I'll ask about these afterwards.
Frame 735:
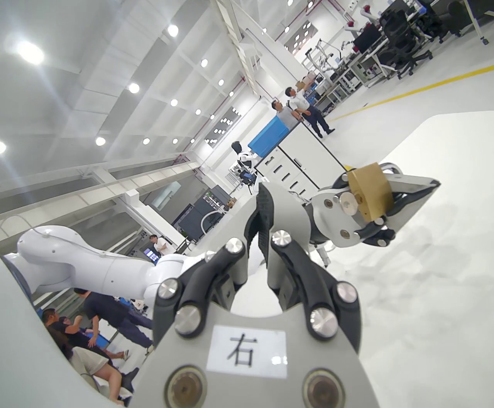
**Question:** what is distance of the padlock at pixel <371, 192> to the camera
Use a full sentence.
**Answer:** From the look of it, the padlock at pixel <371, 192> is 161 mm from the camera.

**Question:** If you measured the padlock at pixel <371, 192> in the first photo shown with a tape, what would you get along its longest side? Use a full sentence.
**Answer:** Taking its longest dimension, the padlock at pixel <371, 192> in the first photo shown measures about 47 mm.

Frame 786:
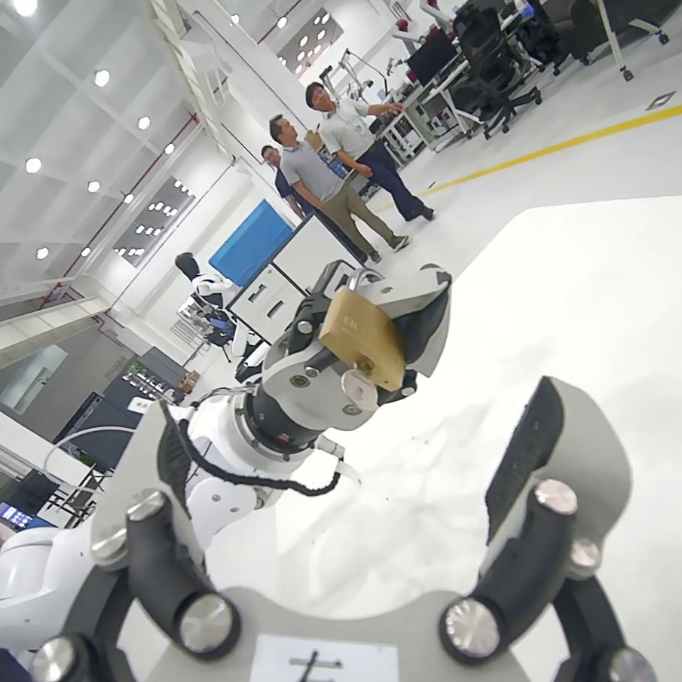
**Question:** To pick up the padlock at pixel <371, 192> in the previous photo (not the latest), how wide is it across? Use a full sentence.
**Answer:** Side to side, the width of the padlock at pixel <371, 192> in the previous photo (not the latest) is about 31 mm.

